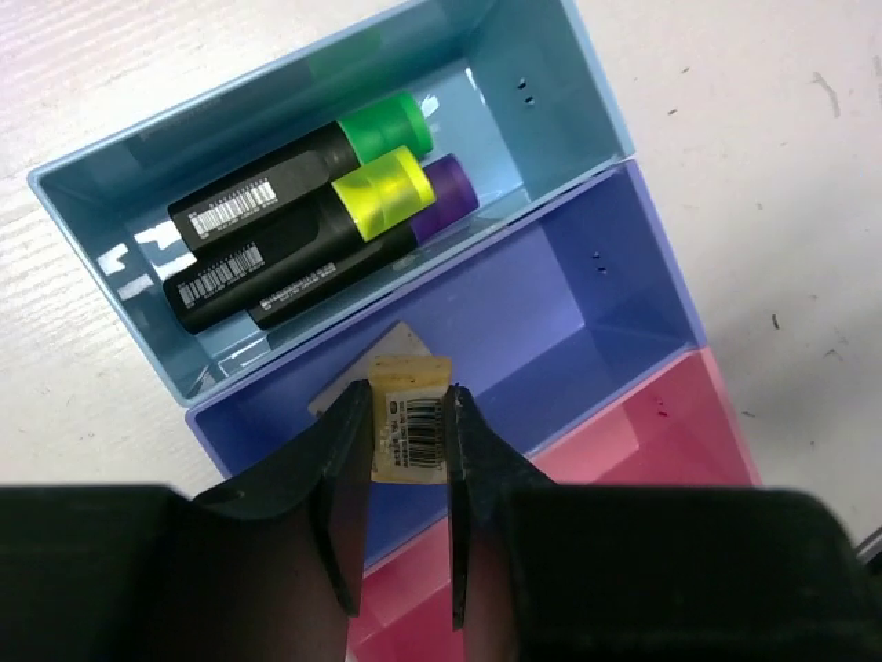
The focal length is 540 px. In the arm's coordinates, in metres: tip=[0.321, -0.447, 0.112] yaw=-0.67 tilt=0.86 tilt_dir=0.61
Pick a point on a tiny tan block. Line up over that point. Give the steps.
Tiny tan block: pixel (409, 373)
Going straight down, the gripper lands at: (411, 397)
Gap right in the image ≈ -0.004 m
Gap up in the image ≈ 0.008 m
Image right, in the arm's axes = (cos(yaw), sin(yaw)) = (cos(-0.67), sin(-0.67)) = (0.784, -0.621)
Image up, in the arm's axes = (-sin(yaw), cos(yaw)) = (0.621, 0.784)
Move = gap right × image right + gap up × image up = -0.004 × (0.784, -0.621) + 0.008 × (0.621, 0.784) = (0.002, 0.009) m
New position = tip + move = (0.321, -0.447) + (0.002, 0.009) = (0.323, -0.438) m
Distance to move = √(0.002² + 0.009²) = 0.009 m
Already lined up (within 0.02 m)? 0.009 < 0.02, so yes
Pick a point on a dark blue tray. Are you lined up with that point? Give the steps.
Dark blue tray: pixel (580, 331)
Going straight down, the gripper lands at: (411, 397)
Gap right in the image ≈ 0.110 m
Gap up in the image ≈ 0.012 m
Image right, in the arm's axes = (cos(yaw), sin(yaw)) = (cos(-0.67), sin(-0.67)) = (0.784, -0.621)
Image up, in the arm's axes = (-sin(yaw), cos(yaw)) = (0.621, 0.784)
Move = gap right × image right + gap up × image up = 0.110 × (0.784, -0.621) + 0.012 × (0.621, 0.784) = (0.094, -0.059) m
New position = tip + move = (0.321, -0.447) + (0.094, -0.059) = (0.415, -0.506) m
Distance to move = √(0.094² + (-0.059)²) = 0.111 m
Lined up (within 0.02 m)? 0.111 ≥ 0.02, so no
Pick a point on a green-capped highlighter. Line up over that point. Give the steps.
Green-capped highlighter: pixel (386, 131)
Going straight down, the gripper lands at: (411, 397)
Gap right in the image ≈ 0.009 m (measured in the arm's xy plane; from this camera angle, the point appears left of the landing spot)
Gap up in the image ≈ 0.092 m
Image right, in the arm's axes = (cos(yaw), sin(yaw)) = (cos(-0.67), sin(-0.67)) = (0.784, -0.621)
Image up, in the arm's axes = (-sin(yaw), cos(yaw)) = (0.621, 0.784)
Move = gap right × image right + gap up × image up = 0.009 × (0.784, -0.621) + 0.092 × (0.621, 0.784) = (0.064, 0.067) m
New position = tip + move = (0.321, -0.447) + (0.064, 0.067) = (0.385, -0.380) m
Distance to move = √(0.064² + 0.067²) = 0.093 m
Already lined up (within 0.02 m)? 0.093 ≥ 0.02, so no
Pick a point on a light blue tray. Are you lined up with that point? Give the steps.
Light blue tray: pixel (83, 228)
Going straight down, the gripper lands at: (411, 397)
Gap right in the image ≈ -0.086 m
Gap up in the image ≈ 0.046 m
Image right, in the arm's axes = (cos(yaw), sin(yaw)) = (cos(-0.67), sin(-0.67)) = (0.784, -0.621)
Image up, in the arm's axes = (-sin(yaw), cos(yaw)) = (0.621, 0.784)
Move = gap right × image right + gap up × image up = -0.086 × (0.784, -0.621) + 0.046 × (0.621, 0.784) = (-0.039, 0.089) m
New position = tip + move = (0.321, -0.447) + (-0.039, 0.089) = (0.282, -0.358) m
Distance to move = √((-0.039)² + 0.089²) = 0.097 m
Lined up (within 0.02 m)? 0.097 ≥ 0.02, so no
